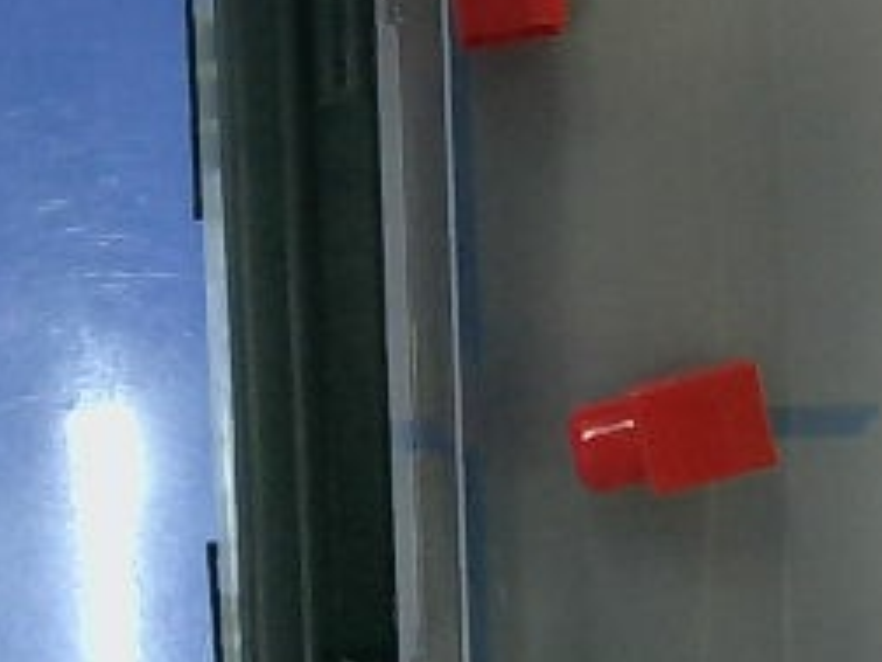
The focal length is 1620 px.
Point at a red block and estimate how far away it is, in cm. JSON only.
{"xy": [677, 432], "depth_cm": 46.7}
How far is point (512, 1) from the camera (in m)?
0.459
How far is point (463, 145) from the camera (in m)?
0.495
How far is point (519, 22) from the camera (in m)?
0.460
